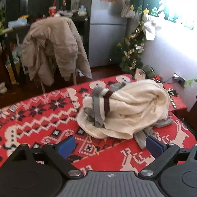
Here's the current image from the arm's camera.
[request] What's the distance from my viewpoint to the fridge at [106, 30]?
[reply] That's 1.350 m.
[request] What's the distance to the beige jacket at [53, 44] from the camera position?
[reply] Approximately 0.821 m.
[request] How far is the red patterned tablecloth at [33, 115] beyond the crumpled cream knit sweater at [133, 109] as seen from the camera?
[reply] Approximately 0.061 m.
